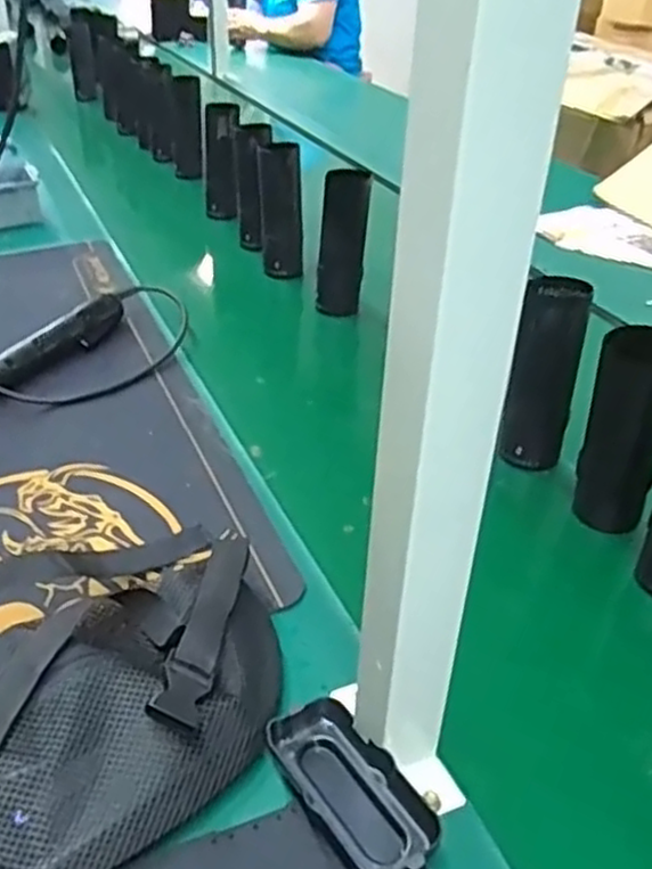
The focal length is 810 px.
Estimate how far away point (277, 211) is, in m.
1.046
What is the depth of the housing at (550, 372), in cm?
71.2
